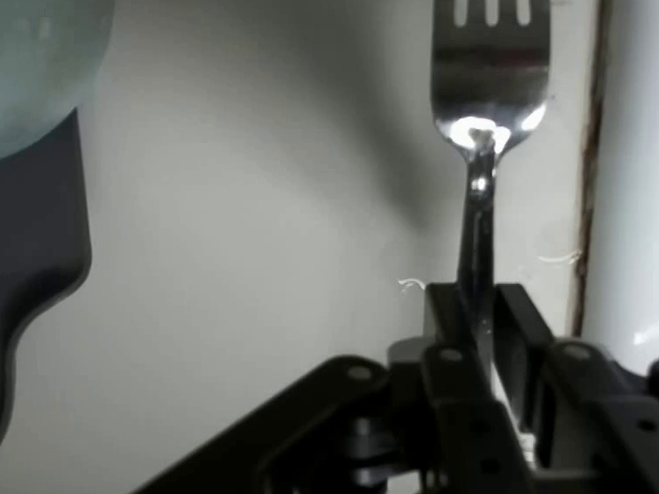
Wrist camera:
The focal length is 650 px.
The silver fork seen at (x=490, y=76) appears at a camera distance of 148 mm.
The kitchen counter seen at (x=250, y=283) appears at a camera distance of 203 mm.
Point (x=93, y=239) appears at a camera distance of 201 mm.
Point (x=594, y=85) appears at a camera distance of 177 mm.
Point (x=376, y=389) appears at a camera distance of 115 mm.
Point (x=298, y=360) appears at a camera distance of 210 mm.
